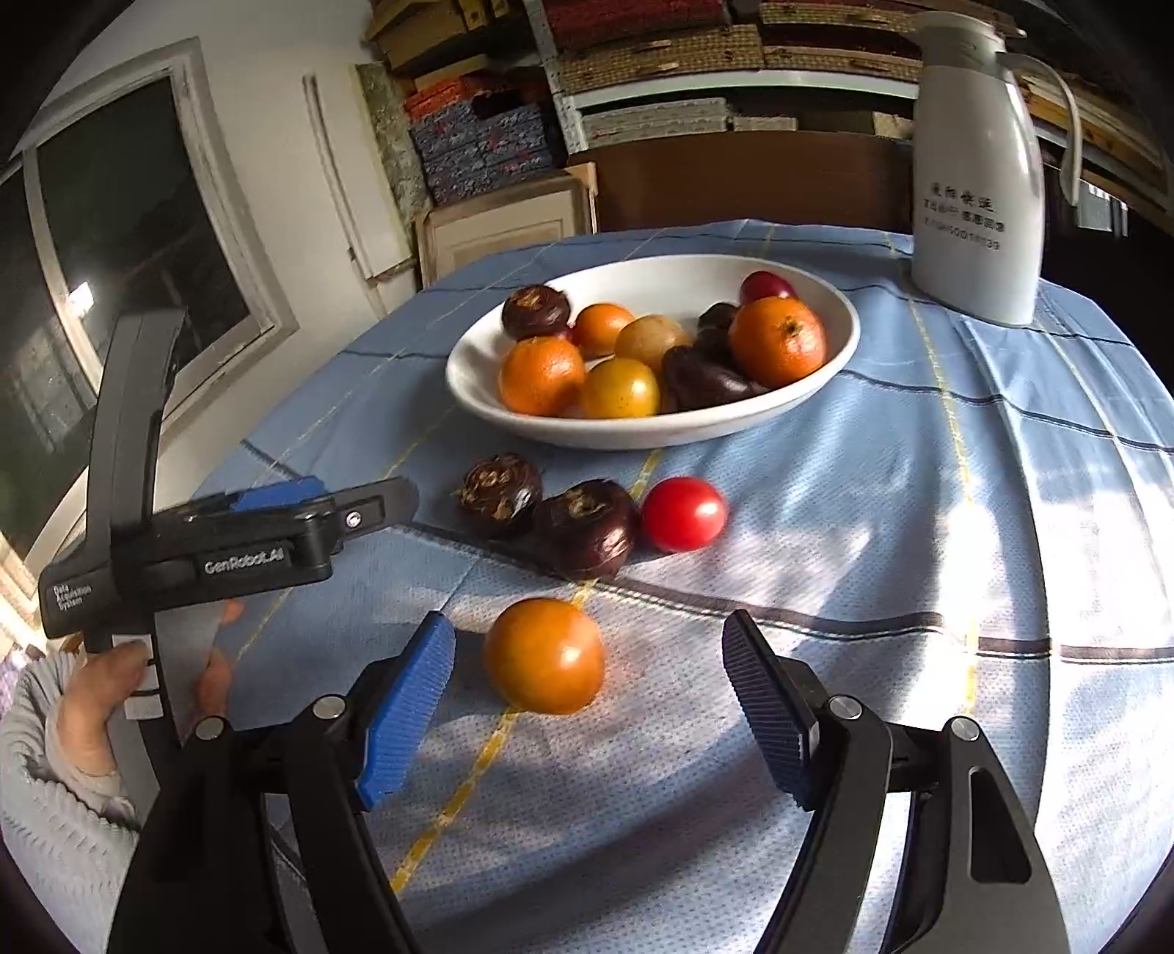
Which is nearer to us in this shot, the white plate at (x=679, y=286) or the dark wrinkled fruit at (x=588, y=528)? The dark wrinkled fruit.
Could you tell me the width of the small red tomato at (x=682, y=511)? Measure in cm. 3.2cm.
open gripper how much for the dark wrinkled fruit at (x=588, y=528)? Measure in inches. 1.5in.
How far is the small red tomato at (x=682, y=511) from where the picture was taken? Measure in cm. 16.0cm.
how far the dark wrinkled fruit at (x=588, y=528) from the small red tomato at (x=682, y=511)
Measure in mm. 35mm.
